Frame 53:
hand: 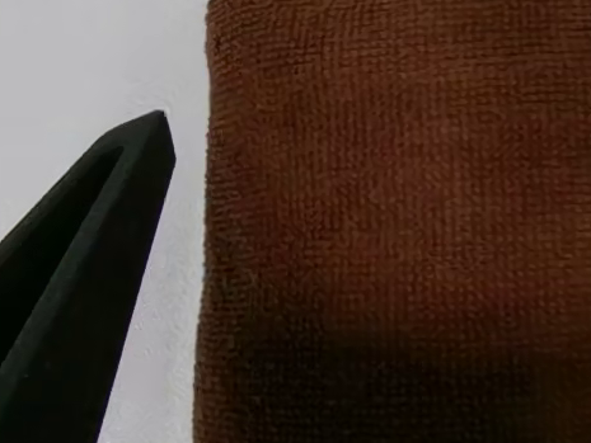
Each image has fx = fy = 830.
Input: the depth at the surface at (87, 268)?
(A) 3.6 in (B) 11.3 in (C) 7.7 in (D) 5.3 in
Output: (A) 3.6 in
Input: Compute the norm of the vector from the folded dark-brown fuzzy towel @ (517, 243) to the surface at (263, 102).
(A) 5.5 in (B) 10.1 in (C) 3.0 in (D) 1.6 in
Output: (D) 1.6 in
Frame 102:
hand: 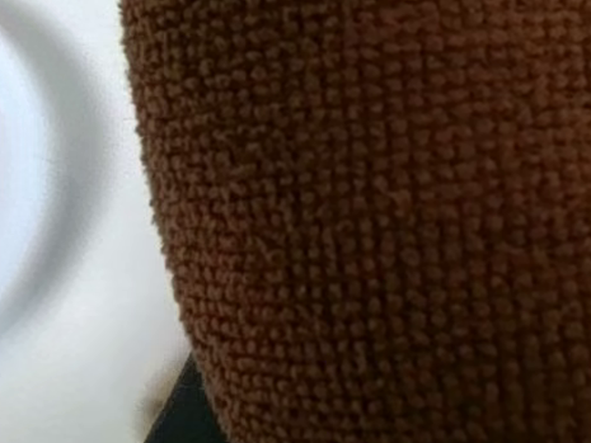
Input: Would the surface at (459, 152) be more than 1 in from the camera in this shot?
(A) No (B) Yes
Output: (B) Yes
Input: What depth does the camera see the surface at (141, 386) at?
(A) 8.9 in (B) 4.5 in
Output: (A) 8.9 in
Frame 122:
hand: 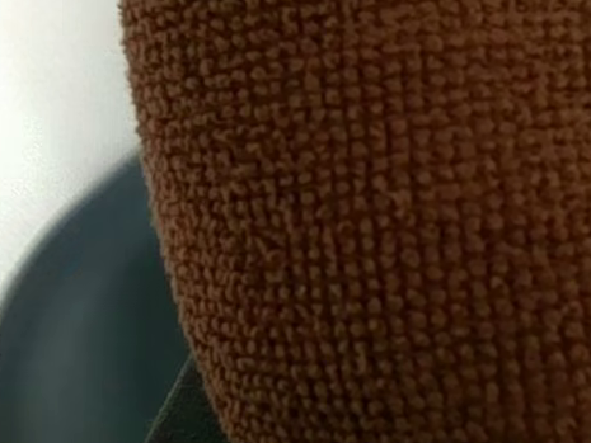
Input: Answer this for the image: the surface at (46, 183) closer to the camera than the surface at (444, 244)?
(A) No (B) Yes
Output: (A) No
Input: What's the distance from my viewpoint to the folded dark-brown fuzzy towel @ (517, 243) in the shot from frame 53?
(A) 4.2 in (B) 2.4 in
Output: (A) 4.2 in
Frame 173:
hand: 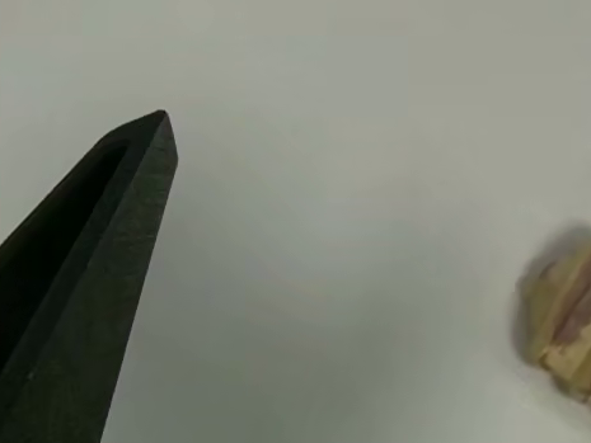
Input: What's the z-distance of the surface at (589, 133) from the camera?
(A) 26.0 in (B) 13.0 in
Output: (B) 13.0 in
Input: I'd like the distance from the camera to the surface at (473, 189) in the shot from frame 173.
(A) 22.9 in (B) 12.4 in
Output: (B) 12.4 in
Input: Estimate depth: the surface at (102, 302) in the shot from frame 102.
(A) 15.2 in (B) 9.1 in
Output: (B) 9.1 in
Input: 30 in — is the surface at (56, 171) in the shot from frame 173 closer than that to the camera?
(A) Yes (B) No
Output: (A) Yes
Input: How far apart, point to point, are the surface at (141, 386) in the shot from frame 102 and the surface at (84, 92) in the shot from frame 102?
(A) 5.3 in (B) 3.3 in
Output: (B) 3.3 in
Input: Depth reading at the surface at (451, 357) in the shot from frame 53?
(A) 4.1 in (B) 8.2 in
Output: (A) 4.1 in
